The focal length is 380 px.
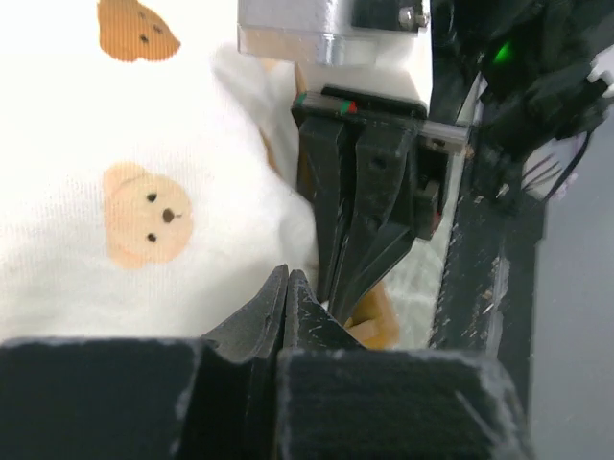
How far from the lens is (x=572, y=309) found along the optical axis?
0.43 metres

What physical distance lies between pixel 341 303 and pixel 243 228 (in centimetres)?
7.5

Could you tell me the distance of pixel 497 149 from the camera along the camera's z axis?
0.47 metres

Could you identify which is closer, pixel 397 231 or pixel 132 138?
pixel 132 138

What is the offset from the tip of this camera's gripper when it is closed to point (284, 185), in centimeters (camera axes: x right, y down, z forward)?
(-0.4, -4.0, 3.0)

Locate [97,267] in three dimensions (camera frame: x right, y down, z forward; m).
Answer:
(-0.076, 0.013, 0.136)

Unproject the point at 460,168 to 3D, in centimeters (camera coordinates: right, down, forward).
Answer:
(19.0, -7.9, 46.1)

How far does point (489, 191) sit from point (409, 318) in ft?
0.66

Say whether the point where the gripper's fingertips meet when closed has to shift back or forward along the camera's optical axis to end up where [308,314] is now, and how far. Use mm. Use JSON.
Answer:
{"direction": "back", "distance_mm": 54}

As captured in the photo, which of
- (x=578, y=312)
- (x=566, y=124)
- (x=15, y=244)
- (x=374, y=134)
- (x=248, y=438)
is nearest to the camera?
(x=248, y=438)

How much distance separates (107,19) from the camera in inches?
5.96

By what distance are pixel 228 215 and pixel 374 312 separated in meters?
0.13

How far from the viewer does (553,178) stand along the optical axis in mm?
506

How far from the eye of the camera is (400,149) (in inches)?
5.90

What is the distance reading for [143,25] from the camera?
0.521 feet

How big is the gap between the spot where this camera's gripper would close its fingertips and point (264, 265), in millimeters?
19

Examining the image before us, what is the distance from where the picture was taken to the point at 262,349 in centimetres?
7.2

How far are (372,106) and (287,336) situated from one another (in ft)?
0.39

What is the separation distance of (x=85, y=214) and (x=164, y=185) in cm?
2.9

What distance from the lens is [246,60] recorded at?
201 millimetres

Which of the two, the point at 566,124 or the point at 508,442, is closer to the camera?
the point at 508,442

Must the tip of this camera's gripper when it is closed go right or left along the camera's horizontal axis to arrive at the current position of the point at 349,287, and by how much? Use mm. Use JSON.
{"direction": "right", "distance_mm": 29}

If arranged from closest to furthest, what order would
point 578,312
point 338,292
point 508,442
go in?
1. point 508,442
2. point 338,292
3. point 578,312

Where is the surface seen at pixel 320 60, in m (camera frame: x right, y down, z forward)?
(0.005, -0.054, 0.118)

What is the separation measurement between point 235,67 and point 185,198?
0.277 feet

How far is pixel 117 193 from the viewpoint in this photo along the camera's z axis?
0.452ft

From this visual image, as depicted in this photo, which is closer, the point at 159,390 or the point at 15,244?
the point at 159,390
